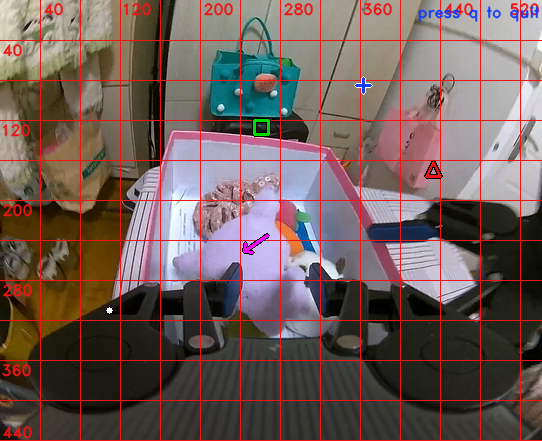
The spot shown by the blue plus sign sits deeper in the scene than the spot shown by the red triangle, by 184 mm.
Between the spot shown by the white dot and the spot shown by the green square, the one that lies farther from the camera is the spot shown by the green square.
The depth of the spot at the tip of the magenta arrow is 195 mm.
